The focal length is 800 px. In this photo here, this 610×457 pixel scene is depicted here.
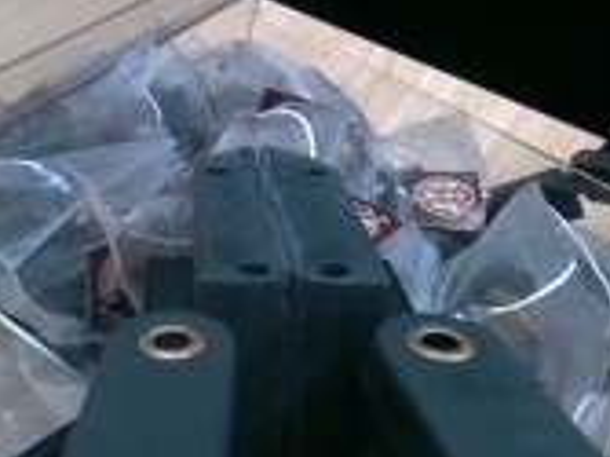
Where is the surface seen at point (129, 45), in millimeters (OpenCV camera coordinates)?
(-46, -48, 203)

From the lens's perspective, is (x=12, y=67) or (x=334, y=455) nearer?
(x=334, y=455)

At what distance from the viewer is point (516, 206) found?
0.629ft

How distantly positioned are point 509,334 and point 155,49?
0.112 metres

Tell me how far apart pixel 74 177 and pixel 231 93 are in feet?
0.230

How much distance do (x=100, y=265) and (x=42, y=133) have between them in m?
0.041

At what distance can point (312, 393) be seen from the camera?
8.7cm

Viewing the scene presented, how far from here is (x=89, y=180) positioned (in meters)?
0.162

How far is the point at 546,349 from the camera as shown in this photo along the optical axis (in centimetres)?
18.6

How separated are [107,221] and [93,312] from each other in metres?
0.019

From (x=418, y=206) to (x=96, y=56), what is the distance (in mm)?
97

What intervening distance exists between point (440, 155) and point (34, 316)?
13.2 cm

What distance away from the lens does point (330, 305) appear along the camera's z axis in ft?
0.280

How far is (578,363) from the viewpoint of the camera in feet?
0.628

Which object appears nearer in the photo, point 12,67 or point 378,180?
point 12,67

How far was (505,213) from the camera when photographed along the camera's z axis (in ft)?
0.633

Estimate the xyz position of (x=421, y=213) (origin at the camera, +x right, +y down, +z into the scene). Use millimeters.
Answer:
(31, -4, 223)

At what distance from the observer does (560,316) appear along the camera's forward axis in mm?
186

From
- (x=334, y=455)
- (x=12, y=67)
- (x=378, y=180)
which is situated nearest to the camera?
(x=334, y=455)

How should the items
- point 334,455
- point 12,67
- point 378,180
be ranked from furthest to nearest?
point 378,180 → point 12,67 → point 334,455

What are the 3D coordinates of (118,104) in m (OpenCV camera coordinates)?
(-0.047, -0.031, 0.193)

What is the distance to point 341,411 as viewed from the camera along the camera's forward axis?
0.087 m
